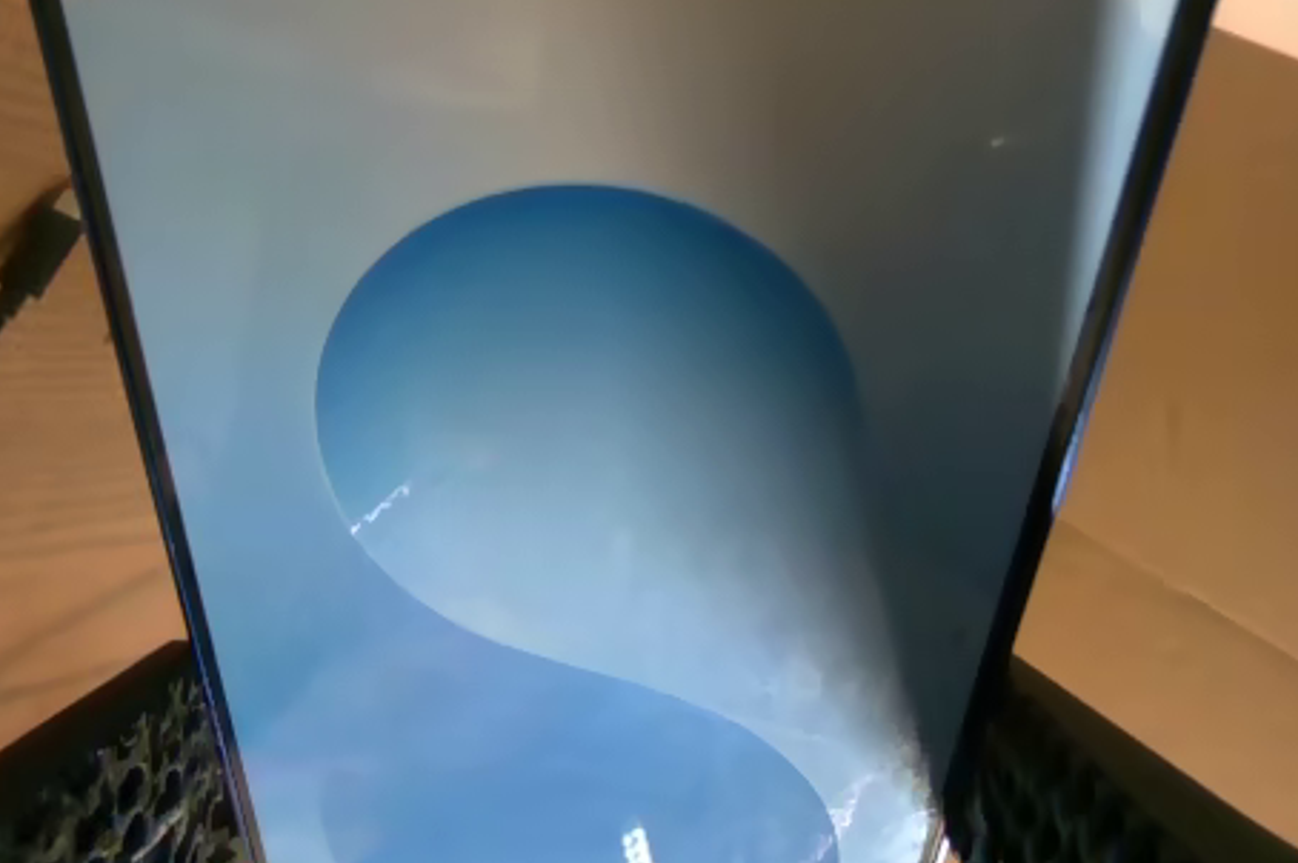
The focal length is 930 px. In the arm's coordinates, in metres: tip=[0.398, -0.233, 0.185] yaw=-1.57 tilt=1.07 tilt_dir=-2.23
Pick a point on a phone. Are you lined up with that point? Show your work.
Phone: pixel (621, 158)
Where the gripper would land if lowered vertically: (588, 698)
Gap right in the picture ≈ 0.022 m
Gap up in the picture ≈ 0.051 m
Picture right, in the arm's axes = (cos(yaw), sin(yaw)) = (cos(-1.57), sin(-1.57)) = (0.001, -1.000)
Picture up, in the arm's axes = (-sin(yaw), cos(yaw)) = (1.000, 0.001)
Move = gap right × picture right + gap up × picture up = 0.022 × (0.001, -1.000) + 0.051 × (1.000, 0.001) = (0.051, -0.022) m
Goal = tip + move = (0.398, -0.233) + (0.051, -0.022) = (0.449, -0.255) m
Length of the move = √(0.051² + (-0.022)²) = 0.056 m
Lined up (within 0.02 m)? 0.056 ≥ 0.02, so no
